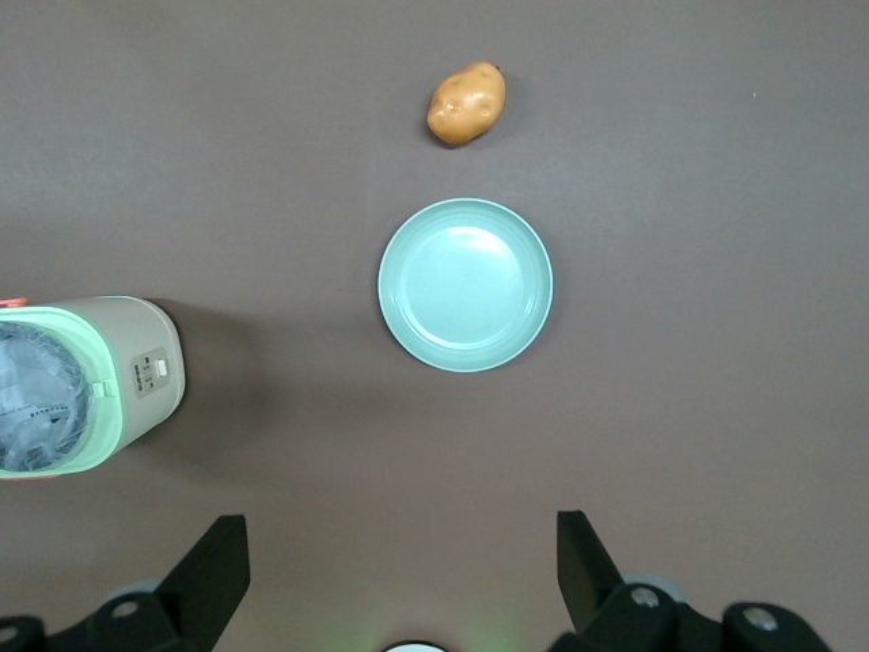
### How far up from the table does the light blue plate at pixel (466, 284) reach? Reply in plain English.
I'd say 1.8 cm.

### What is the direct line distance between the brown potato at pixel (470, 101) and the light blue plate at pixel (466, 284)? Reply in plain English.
Around 19.7 cm.

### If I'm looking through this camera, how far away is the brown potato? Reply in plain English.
53.5 cm from the camera.

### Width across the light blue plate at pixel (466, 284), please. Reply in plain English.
It's about 19.6 cm across.

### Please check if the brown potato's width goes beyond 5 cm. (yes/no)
Yes

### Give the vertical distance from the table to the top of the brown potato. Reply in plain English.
Its top is 5.4 cm up.

